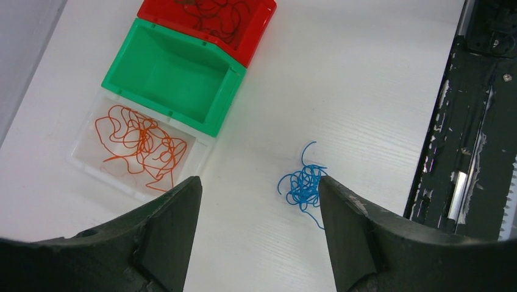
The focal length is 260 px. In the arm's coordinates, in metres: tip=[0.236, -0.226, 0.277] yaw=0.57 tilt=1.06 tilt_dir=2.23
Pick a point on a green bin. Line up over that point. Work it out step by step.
Green bin: pixel (177, 75)
Where the gripper would land: (289, 186)
Offset right in the image ≈ -0.190 m
Offset up in the image ≈ 0.195 m
Image right, in the arm's axes = (cos(yaw), sin(yaw)) = (cos(0.57), sin(0.57)) = (0.842, 0.540)
Image up, in the arm's axes = (-sin(yaw), cos(yaw)) = (-0.540, 0.842)
Move = offset right × image right + offset up × image up = -0.190 × (0.842, 0.540) + 0.195 × (-0.540, 0.842) = (-0.265, 0.062) m
Goal = tip + move = (0.236, -0.226) + (-0.265, 0.062) = (-0.029, -0.164) m
Distance to move = √((-0.265)² + 0.062²) = 0.272 m
Lined up before the move (within 0.02 m)? 0.272 ≥ 0.02, so no
